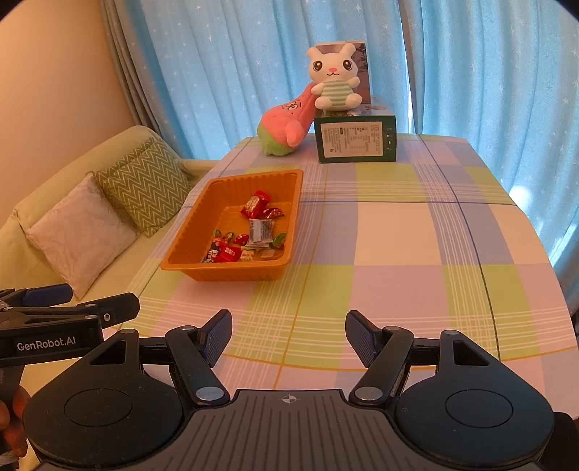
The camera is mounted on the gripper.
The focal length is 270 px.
the spot at pixel (x=262, y=99) camera depth (cm):
100
the spot at pixel (x=174, y=262)–the spot at pixel (x=77, y=289) distance (cm):
95
the spot at pixel (x=312, y=84) minus the spot at pixel (x=174, y=262) depth (cm):
25
